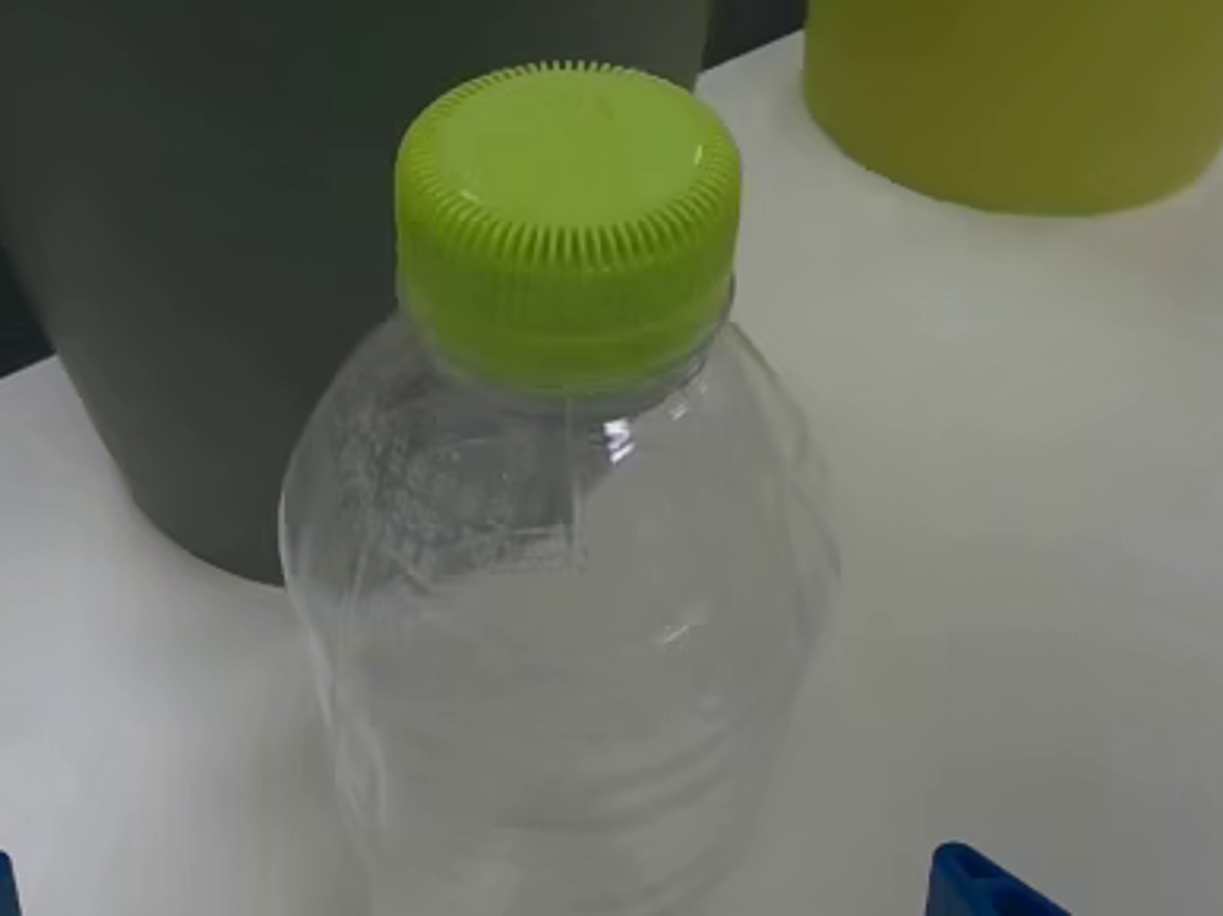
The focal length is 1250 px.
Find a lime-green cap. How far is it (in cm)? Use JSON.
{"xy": [516, 225], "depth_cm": 10.0}
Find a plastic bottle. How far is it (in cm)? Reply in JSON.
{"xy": [557, 582], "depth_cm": 12.6}
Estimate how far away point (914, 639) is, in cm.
32.1
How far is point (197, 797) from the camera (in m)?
0.296
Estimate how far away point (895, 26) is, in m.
0.413
